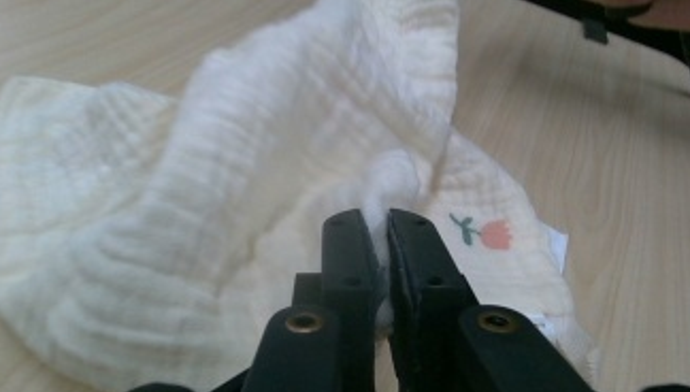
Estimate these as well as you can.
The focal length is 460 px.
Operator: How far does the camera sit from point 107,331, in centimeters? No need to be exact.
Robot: 11 cm
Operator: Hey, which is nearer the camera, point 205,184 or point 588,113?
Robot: Point 205,184
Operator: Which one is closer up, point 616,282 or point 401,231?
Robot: Point 401,231
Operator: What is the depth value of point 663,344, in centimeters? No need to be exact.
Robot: 19 cm
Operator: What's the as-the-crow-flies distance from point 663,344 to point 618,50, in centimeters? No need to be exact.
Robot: 30 cm
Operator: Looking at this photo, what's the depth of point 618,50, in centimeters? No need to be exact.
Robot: 41 cm
